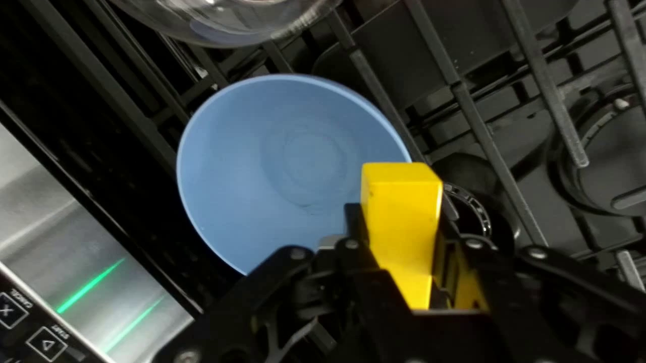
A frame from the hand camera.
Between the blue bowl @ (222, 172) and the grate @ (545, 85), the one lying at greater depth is the blue bowl.
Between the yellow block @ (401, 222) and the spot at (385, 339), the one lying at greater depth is the yellow block @ (401, 222).
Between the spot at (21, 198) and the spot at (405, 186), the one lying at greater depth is the spot at (21, 198).
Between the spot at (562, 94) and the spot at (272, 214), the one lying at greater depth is the spot at (272, 214).
